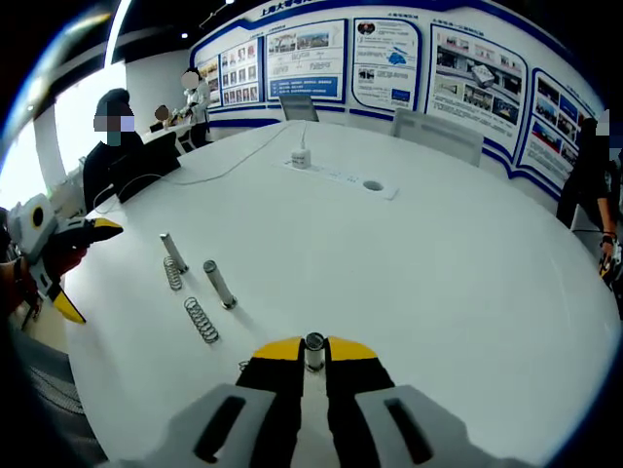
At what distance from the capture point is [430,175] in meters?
0.456

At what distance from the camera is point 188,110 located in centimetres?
160.5

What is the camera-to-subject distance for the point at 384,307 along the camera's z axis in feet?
0.612

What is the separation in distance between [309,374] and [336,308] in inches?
2.72

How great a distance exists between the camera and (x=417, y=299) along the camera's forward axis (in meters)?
0.191

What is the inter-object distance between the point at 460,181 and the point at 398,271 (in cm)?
44.0

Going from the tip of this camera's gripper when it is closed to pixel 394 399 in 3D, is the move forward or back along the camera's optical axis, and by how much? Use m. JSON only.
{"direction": "back", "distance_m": 0.078}

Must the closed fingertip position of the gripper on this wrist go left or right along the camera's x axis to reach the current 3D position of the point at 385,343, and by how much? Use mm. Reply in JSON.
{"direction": "right", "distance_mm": 58}

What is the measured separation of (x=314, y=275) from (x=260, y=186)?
0.762 ft

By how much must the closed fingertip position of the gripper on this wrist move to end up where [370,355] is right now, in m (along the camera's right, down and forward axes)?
(0.021, -0.009, -0.043)

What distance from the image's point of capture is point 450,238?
26.8 cm

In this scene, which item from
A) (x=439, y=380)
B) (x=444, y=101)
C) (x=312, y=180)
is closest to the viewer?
(x=439, y=380)

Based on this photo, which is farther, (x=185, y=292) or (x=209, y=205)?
(x=209, y=205)

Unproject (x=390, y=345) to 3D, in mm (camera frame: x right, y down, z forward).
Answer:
(67, 93, 156)

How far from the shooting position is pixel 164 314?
16.6cm

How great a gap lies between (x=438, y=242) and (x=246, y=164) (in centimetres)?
45.1

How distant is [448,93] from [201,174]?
1953 millimetres

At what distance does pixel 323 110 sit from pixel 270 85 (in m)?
0.905

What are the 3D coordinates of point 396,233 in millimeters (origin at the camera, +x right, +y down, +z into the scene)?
(114, -10, 272)

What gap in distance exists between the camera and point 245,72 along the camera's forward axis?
2.099 metres

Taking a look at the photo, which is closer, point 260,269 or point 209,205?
point 260,269

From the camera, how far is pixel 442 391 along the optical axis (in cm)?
11.5

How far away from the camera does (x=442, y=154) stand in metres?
0.669

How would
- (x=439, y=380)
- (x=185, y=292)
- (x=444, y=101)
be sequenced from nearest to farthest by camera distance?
(x=439, y=380) → (x=185, y=292) → (x=444, y=101)

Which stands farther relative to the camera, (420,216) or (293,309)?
(420,216)

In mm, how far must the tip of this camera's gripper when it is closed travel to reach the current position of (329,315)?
57

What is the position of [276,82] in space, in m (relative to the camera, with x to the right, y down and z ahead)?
(-0.487, -2.003, 1.993)
